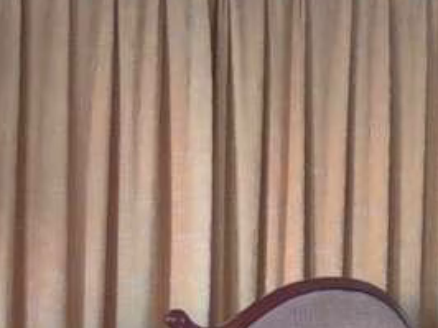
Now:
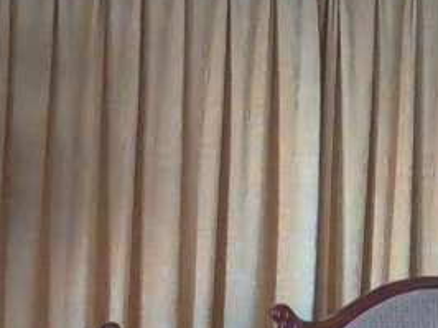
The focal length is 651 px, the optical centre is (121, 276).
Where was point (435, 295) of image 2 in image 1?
[332, 297]
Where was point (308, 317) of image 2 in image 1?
[204, 323]
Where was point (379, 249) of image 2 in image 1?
[274, 251]
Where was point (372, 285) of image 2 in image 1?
[268, 288]
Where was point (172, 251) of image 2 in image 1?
[58, 255]
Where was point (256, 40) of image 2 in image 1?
[144, 30]
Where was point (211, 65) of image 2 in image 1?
[98, 55]
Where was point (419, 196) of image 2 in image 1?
[311, 197]
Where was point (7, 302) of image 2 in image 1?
out of view
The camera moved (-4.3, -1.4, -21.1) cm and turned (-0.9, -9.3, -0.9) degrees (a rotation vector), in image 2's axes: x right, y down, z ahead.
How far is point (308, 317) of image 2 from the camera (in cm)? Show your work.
Same point in image 1: (204, 323)
Lens distortion: small
Without the rotation = (204, 323) rotated by (0.9, 9.3, 0.9) degrees = (314, 316)
Shift in x = 314 - 308 = 6 px, too small to triangulate
Estimated depth ≈ 256.5 cm
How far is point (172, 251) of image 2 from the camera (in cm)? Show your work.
Same point in image 1: (58, 255)
Lens distortion: small
Without the rotation = (58, 255) rotated by (0.9, 9.3, 0.9) degrees = (164, 245)
Shift in x = 164 - 172 = -8 px, too small to triangulate
Estimated depth ≈ 263.8 cm
